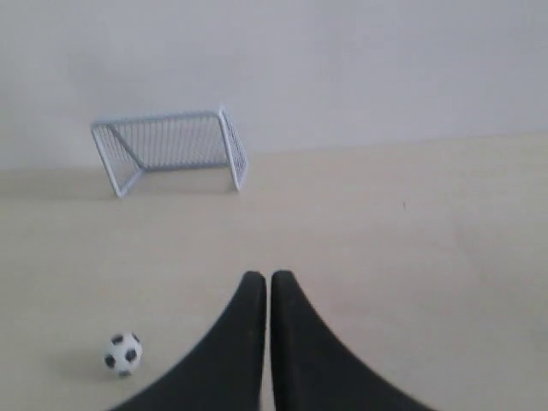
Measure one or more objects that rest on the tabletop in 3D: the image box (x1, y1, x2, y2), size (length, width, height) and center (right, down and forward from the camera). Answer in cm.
1. black and white soccer ball: [104, 332, 143, 377], [3.0, 2.2, 3.7], [-13.2, 13.7, 38.7] cm

